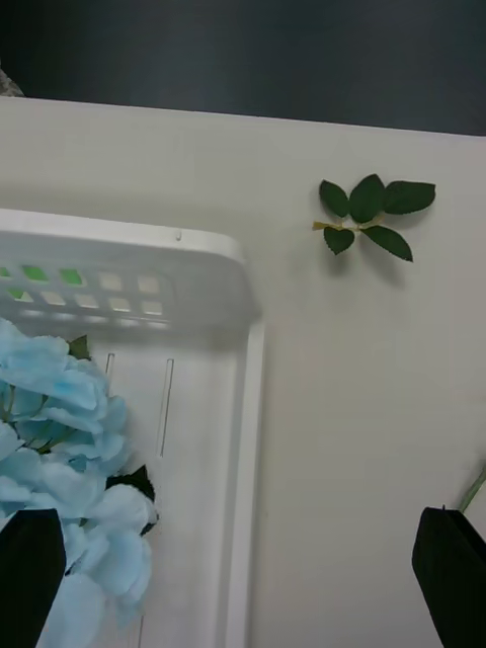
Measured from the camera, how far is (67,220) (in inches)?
8.95

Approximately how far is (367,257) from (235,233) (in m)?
0.127

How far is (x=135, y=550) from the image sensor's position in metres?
0.207

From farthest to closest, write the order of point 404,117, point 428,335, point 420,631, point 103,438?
point 404,117 > point 428,335 > point 420,631 > point 103,438

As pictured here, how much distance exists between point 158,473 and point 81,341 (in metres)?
0.119

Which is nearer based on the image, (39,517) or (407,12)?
(39,517)

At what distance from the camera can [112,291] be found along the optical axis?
28.0 cm

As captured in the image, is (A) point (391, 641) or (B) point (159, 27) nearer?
(A) point (391, 641)

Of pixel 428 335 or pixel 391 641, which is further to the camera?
pixel 428 335

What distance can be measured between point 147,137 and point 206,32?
134.6 centimetres

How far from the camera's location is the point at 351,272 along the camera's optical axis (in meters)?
0.372

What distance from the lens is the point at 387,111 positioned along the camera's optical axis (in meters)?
1.403

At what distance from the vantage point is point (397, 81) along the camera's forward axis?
1439mm

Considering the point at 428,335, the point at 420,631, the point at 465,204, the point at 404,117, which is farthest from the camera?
the point at 404,117

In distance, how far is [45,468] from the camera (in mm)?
213

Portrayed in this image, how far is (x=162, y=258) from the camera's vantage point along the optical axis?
23.8 cm

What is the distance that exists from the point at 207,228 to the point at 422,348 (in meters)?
0.226

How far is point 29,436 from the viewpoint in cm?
25.7

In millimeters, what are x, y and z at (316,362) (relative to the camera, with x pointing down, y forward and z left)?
(34, 346, -66)

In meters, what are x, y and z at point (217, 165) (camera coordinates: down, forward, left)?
(-0.156, 0.390, 0.023)

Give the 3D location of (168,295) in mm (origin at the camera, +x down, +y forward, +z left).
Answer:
(-21, 281, 51)

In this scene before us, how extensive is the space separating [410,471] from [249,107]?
4.432ft

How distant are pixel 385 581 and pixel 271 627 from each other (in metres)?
0.093
